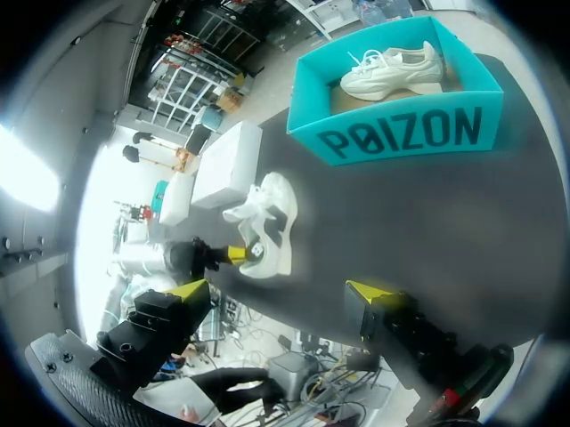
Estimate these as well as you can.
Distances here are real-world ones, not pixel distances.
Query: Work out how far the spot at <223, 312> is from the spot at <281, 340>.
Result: 0.90 m
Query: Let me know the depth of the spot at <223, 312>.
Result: 1.89 m
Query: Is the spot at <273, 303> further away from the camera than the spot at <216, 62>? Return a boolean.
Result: false
